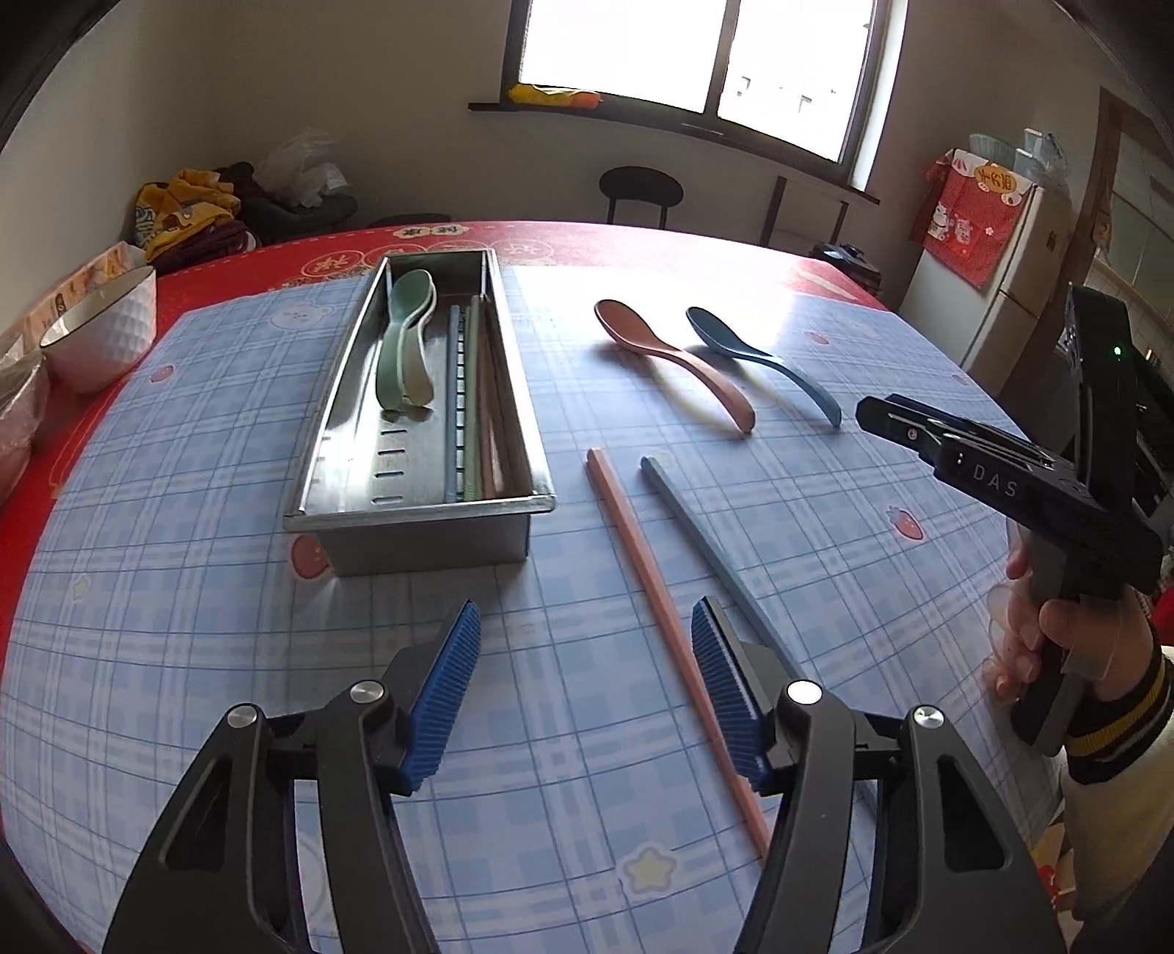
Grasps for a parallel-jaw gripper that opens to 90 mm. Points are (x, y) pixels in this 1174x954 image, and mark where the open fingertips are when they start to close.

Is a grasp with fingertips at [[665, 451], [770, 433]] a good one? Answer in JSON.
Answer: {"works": false, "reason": "misses"}

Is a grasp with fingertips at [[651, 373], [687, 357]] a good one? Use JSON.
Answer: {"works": true}

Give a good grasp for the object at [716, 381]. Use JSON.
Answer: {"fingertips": [[586, 350], [680, 343]]}

